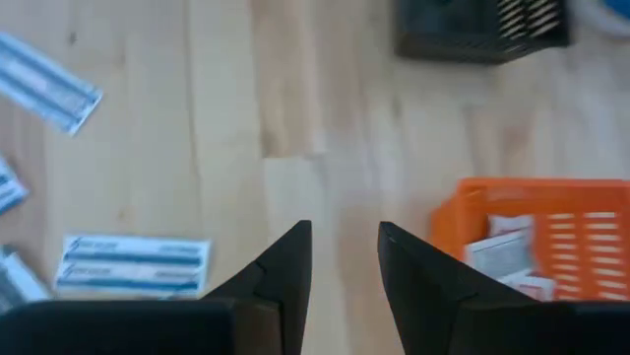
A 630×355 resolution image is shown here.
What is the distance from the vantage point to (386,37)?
244 mm

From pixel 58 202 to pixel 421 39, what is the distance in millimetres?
255

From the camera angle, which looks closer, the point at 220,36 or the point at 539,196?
the point at 539,196

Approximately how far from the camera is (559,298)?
0.698 feet

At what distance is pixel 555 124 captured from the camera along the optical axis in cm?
24.9

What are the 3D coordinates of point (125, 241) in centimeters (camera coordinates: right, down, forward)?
(-11.9, 3.9, 19.9)

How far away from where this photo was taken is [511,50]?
215mm

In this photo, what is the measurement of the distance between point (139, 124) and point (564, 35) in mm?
281

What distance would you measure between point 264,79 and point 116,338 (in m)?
0.211

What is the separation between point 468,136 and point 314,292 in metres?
0.159

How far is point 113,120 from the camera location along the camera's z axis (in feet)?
0.691

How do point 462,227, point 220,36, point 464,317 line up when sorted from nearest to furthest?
point 464,317 → point 462,227 → point 220,36

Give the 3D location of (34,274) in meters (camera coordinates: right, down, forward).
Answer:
(-0.168, 0.057, 0.191)

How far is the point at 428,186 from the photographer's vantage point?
0.750ft

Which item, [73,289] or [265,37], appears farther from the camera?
[265,37]

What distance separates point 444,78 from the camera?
244mm

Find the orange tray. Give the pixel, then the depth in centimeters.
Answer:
[504, 253], 21.8 centimeters

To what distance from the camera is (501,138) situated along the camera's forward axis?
24.2 cm
